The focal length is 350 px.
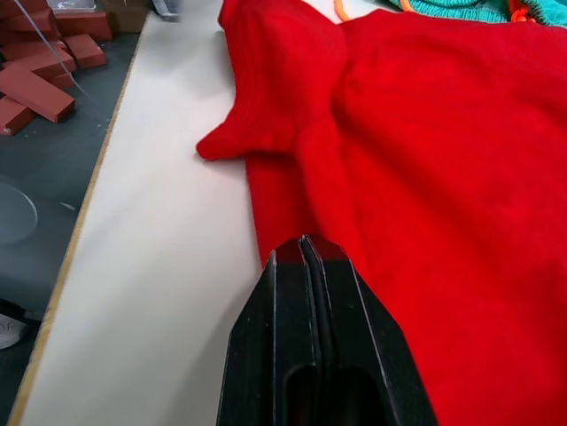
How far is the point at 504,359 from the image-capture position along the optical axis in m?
0.105

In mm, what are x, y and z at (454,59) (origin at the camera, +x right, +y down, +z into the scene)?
(108, -95, 216)

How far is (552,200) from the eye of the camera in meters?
0.152

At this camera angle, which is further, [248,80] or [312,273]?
[248,80]

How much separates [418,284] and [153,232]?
9.7 cm

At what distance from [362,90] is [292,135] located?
6.5 centimetres

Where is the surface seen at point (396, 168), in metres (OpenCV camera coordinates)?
(0.048, -0.018, 0.149)

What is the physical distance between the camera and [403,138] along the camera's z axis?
15.5cm

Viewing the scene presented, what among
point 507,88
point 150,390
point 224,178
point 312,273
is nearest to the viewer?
point 312,273

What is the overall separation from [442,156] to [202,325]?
12.1 centimetres

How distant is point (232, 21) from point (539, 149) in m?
0.174

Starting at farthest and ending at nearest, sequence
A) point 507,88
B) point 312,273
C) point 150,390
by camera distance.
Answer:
point 507,88
point 150,390
point 312,273

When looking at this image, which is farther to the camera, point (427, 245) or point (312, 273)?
point (427, 245)

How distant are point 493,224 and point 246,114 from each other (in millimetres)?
110

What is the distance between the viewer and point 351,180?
142 millimetres

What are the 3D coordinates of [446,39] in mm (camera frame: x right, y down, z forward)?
(108, -114, 229)

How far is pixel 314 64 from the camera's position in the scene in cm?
15.2

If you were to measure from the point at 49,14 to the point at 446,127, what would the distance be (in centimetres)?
141.5

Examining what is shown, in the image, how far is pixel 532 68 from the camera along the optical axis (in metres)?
0.226

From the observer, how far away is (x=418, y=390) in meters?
0.055

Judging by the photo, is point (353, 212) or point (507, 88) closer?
point (353, 212)

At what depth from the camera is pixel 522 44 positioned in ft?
0.821

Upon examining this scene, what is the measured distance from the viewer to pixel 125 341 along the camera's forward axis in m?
0.107
